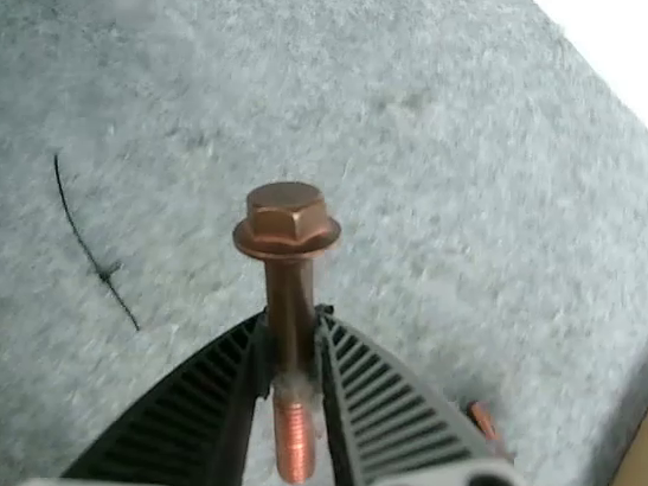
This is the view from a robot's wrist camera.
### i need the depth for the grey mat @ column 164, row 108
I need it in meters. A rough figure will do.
0.32 meters

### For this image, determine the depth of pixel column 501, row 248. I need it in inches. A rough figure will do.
15 inches

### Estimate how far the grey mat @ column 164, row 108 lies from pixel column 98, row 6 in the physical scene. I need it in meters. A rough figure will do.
0.08 meters

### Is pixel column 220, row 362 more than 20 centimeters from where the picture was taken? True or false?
false

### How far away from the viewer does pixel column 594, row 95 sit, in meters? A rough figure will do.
0.44 meters

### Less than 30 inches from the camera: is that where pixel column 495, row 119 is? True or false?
true

